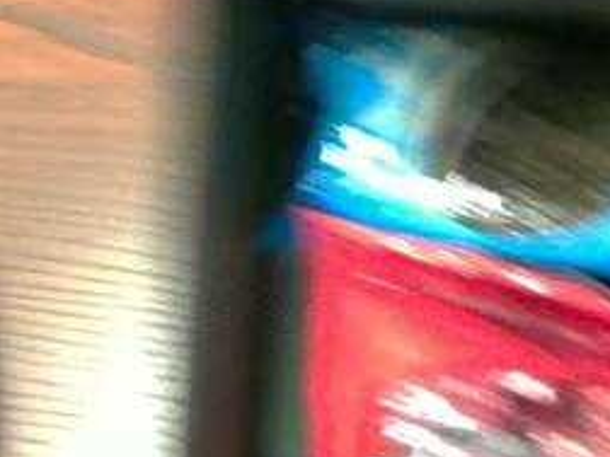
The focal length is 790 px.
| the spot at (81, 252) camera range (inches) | 7.9 |
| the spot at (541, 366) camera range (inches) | 5.8 |
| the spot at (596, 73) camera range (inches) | 5.2 |
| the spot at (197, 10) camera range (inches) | 7.2 |
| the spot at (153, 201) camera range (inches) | 7.6 |
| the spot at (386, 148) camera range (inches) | 5.6 |
